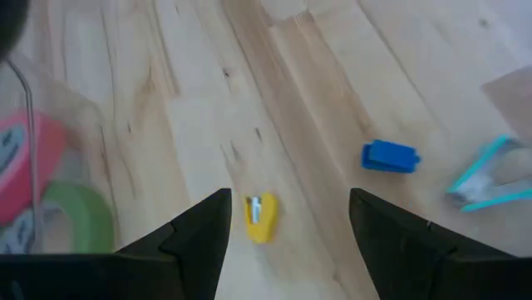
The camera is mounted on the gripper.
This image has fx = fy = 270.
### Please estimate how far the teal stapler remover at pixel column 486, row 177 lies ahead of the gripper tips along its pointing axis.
0.069 m

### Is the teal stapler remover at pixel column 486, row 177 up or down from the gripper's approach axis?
down

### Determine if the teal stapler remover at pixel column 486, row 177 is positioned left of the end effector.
no

